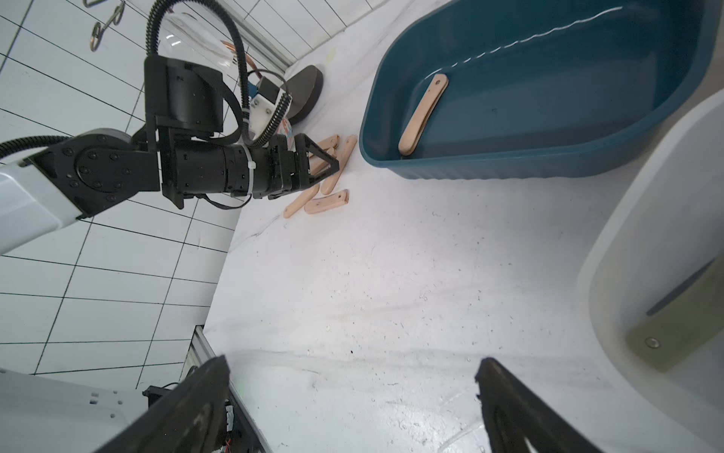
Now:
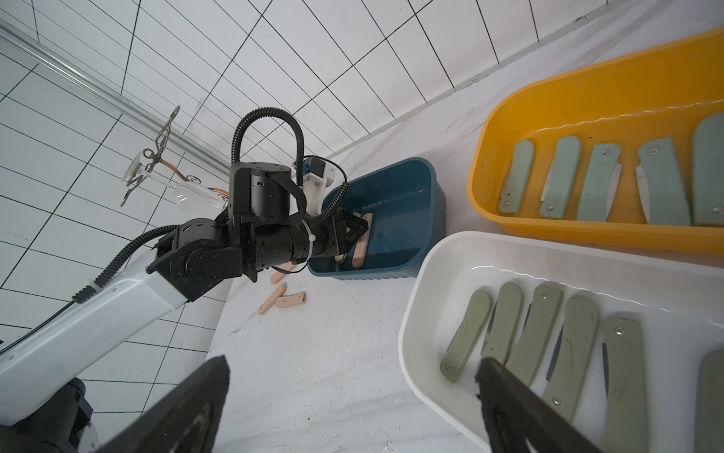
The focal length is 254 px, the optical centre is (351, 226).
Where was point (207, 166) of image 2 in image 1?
[212, 17]
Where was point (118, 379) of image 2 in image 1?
[132, 270]
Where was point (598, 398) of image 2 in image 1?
out of view
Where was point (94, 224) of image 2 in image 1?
[68, 80]
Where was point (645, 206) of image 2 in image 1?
out of view
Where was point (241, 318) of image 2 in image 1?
[262, 220]
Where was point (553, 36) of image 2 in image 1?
out of view
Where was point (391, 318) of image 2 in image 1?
[501, 241]
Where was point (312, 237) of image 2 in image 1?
moved
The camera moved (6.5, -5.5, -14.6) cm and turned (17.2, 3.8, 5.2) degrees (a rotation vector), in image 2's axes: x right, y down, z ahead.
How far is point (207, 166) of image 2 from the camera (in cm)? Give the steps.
Same point in image 1: (212, 17)
Lens distortion: small, but non-square pixels can throw off triangulation
Depth ≈ 86.0 cm
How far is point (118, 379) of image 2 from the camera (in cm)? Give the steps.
Same point in image 1: (132, 270)
Lens distortion: small, but non-square pixels can throw off triangulation
Depth ≈ 61.3 cm
